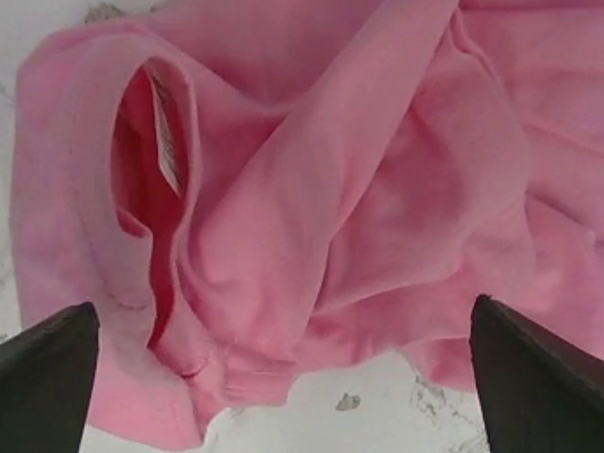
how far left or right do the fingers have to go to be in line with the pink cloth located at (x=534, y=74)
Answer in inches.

Right: 3.8 inches

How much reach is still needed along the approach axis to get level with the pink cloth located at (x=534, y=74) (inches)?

Approximately 5.2 inches

